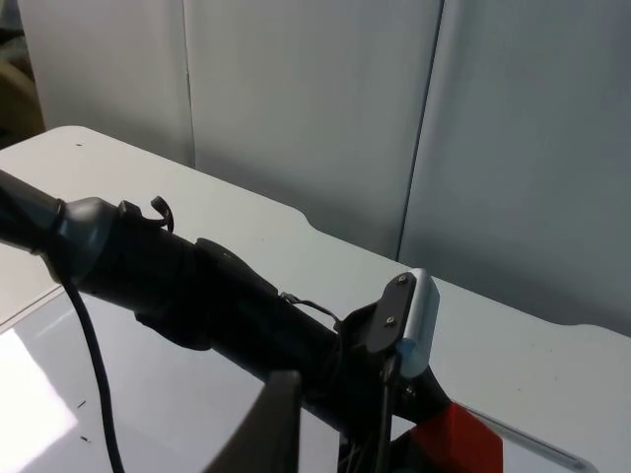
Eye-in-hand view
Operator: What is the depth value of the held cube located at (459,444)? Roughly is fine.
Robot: 414mm
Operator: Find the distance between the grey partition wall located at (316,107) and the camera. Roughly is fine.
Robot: 830mm
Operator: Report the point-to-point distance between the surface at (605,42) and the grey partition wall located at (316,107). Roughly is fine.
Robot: 366mm
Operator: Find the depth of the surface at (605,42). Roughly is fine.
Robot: 600mm
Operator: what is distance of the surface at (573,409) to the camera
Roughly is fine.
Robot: 612mm
